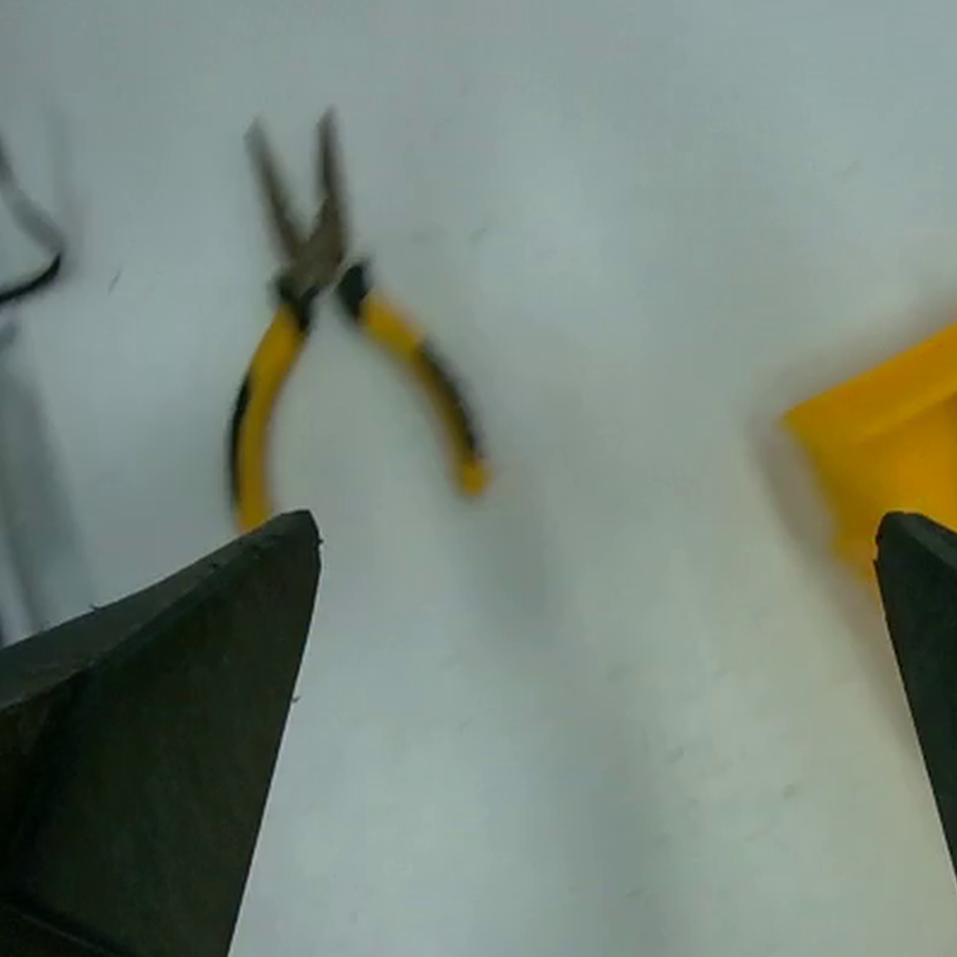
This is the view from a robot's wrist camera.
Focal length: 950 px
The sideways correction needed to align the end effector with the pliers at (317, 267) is 97 mm to the left.
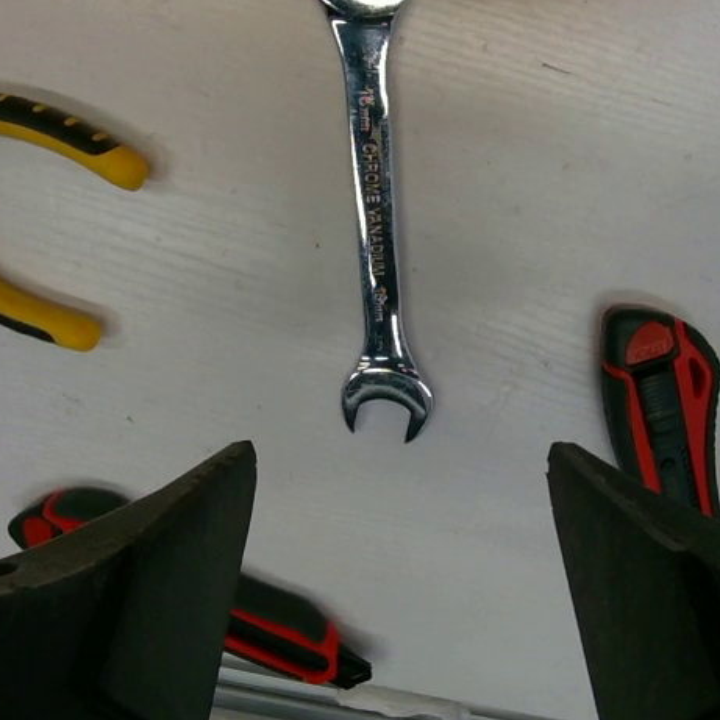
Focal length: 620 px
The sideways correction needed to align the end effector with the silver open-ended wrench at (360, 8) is 11 mm to the left.
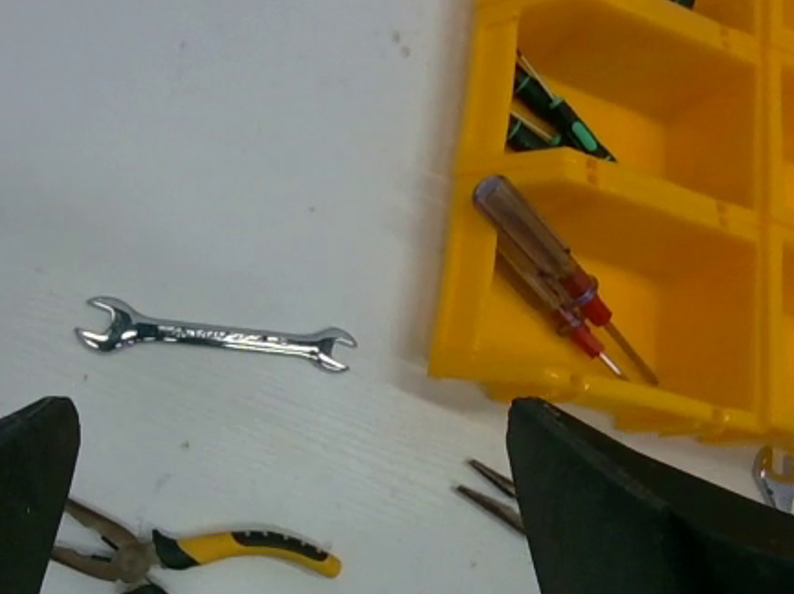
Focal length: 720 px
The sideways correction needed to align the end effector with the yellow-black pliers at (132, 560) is 83 mm to the left.
